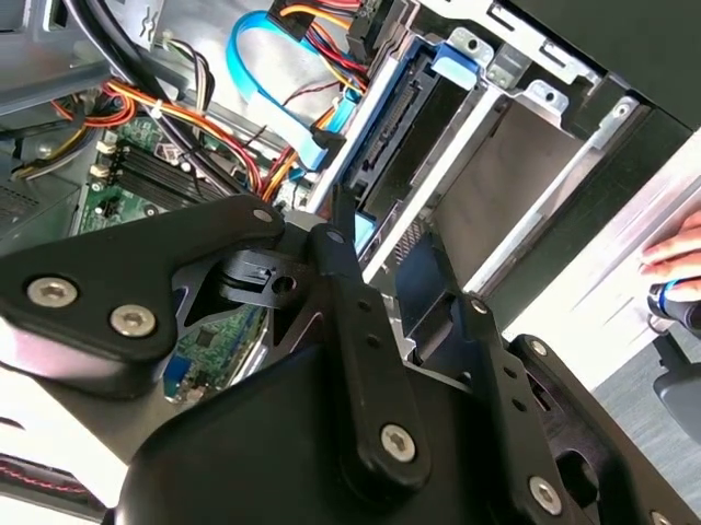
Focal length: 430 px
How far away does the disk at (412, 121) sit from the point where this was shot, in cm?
approximately 17.3 centimetres

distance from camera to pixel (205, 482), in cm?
approximately 5.4 centimetres

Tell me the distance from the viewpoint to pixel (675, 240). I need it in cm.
approximately 34.3 centimetres

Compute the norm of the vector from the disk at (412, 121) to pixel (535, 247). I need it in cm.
approximately 7.2 centimetres

